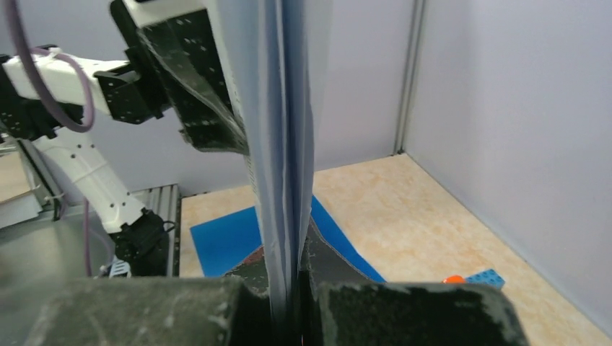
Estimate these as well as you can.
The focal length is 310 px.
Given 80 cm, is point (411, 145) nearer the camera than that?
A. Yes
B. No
B. No
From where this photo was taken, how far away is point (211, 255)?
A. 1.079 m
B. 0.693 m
B. 0.693 m
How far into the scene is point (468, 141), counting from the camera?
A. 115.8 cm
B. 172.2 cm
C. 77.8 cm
C. 77.8 cm
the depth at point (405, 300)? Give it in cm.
3.2 cm
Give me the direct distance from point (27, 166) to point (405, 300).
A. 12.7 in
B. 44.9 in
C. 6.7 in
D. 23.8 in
B. 44.9 in
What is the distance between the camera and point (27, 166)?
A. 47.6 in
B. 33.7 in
B. 33.7 in
